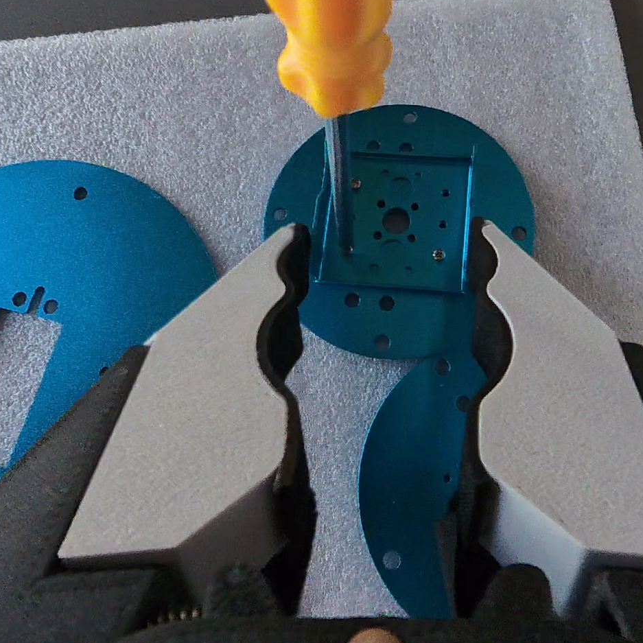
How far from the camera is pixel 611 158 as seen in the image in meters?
0.155

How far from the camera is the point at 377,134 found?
0.542ft

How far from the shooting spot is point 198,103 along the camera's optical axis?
7.20 inches

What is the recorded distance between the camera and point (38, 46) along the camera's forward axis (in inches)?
7.75

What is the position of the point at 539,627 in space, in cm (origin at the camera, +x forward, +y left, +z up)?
(5.3, -2.1, -2.9)

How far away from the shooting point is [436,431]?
14.8cm

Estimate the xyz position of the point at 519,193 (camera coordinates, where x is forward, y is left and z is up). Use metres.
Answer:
(0.153, -0.059, 0.038)

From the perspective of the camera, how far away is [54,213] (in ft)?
0.593

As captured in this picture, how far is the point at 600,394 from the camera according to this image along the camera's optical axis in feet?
0.260

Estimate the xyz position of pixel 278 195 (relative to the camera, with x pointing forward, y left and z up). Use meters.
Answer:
(0.169, 0.012, 0.040)

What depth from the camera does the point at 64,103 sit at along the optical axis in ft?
0.627

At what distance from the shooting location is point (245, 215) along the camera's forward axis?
172mm
